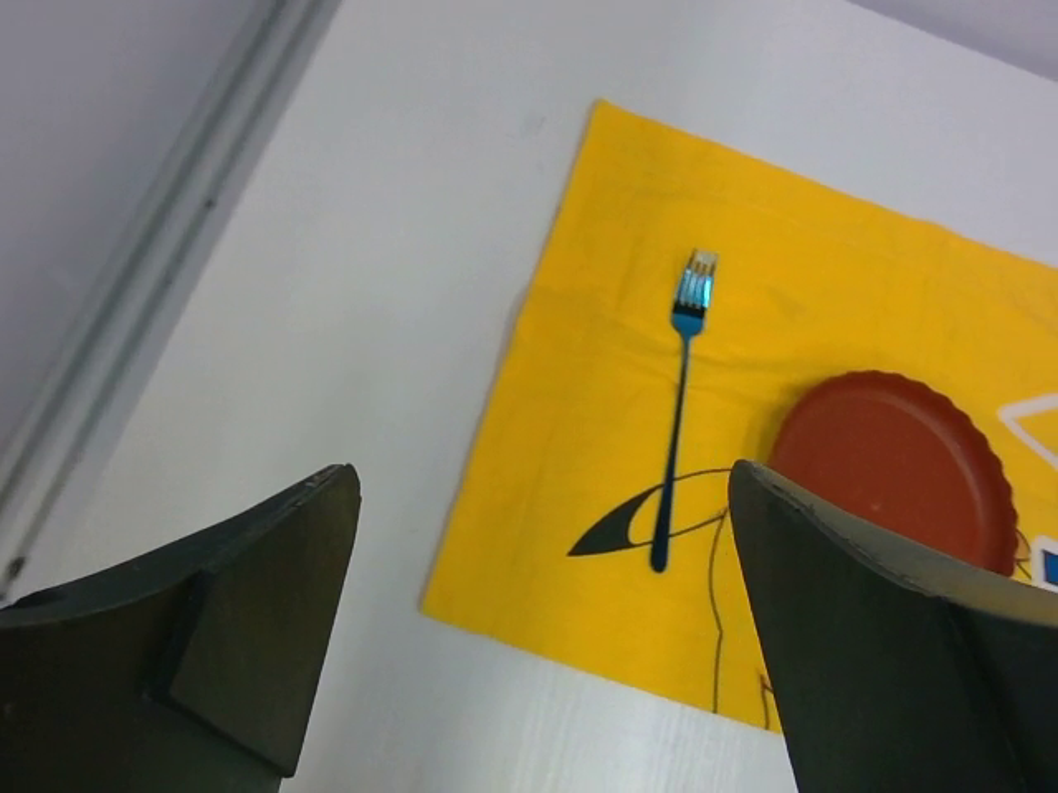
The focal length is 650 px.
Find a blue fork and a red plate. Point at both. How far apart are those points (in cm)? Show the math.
Blue fork: at (696, 281), depth ≈ 44.1 cm
Red plate: at (872, 441), depth ≈ 43.3 cm
Difference in the image plane ≈ 16.0 cm
Depth difference = 44.1 - 43.3 = 0.8 cm
Distance = √(difference in the image plane² + depth difference²) = √(16.0² + 0.8²) = 16.0 cm
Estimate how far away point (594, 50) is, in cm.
49.4
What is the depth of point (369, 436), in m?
0.380
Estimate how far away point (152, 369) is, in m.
0.372
